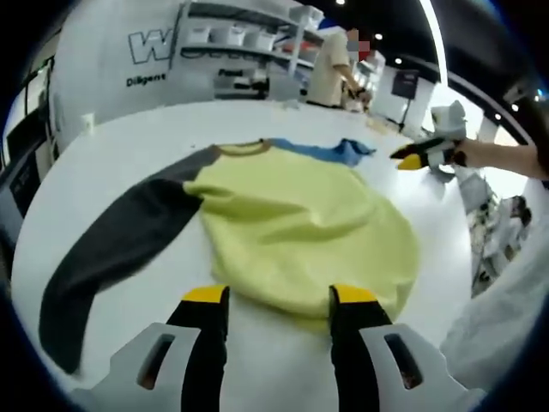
Work out how far the surface at (295, 300) is from the camera's viewpoint. Answer in centimeters. No need to be exact. Just the number.
13
Next: the surface at (220, 87) or the surface at (400, 185), which is closer to the camera?
surface at (400, 185)
In this photo, does the surface at (359, 69) lie less than 200 cm from the point the shot was taken from?
no
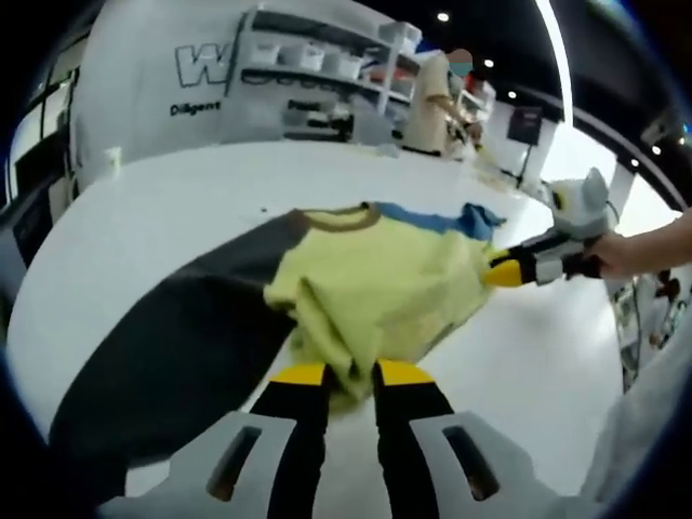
Work out how far the surface at (251, 189) is from the camera's viewpoint. Answer in centimeters. No need to be exact. Just the number.
36
Next: the surface at (374, 129) or the surface at (283, 155), which is closer to the camera?
surface at (283, 155)
In this photo, does the surface at (323, 301) lie less than 7 cm from the point the shot was taken from?
no
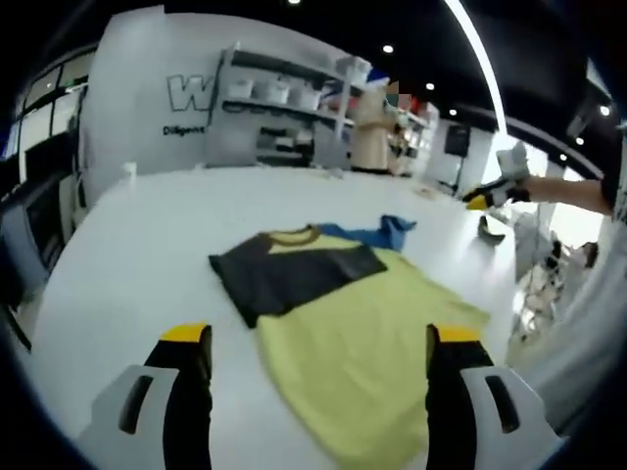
Work out how far the surface at (486, 288) is from the camera's viewpoint. Answer in centimeters. No need to be exact. Just the number.
39
Next: the surface at (263, 126) or the surface at (484, 149), which is closer to the camera?
surface at (263, 126)
In this photo, does the surface at (302, 264) lie less than 26 cm from the point the shot was taken from?
no
